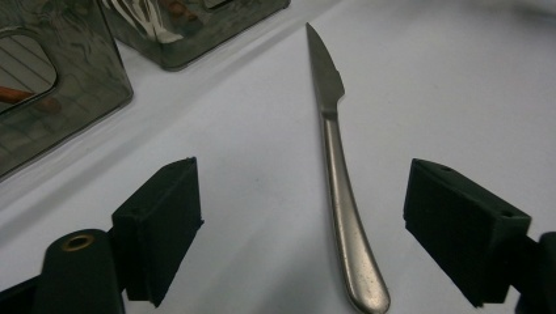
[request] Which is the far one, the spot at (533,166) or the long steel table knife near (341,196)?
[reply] That would be the spot at (533,166).
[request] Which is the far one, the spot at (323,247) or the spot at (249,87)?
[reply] That would be the spot at (249,87).
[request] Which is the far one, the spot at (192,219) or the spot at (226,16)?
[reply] That would be the spot at (226,16).
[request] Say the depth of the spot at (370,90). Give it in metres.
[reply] I'd say 0.211 m.
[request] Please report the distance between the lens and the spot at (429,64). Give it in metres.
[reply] That's 0.240 m.
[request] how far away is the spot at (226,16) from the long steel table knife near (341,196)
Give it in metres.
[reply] It comes to 0.156 m.
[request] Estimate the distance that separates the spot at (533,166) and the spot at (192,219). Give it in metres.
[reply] Straight line: 0.215 m.
